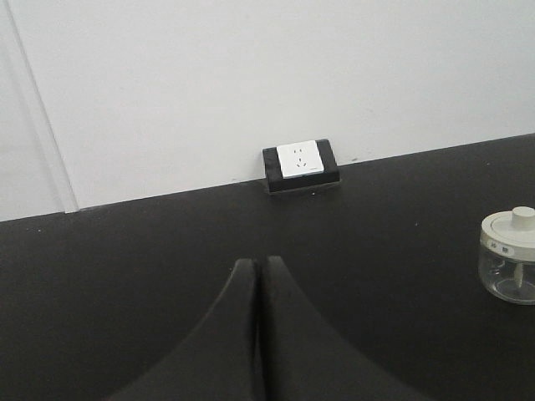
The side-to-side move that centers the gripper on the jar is 26.6 centimetres right.
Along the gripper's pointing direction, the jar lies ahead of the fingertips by 28.1 centimetres.
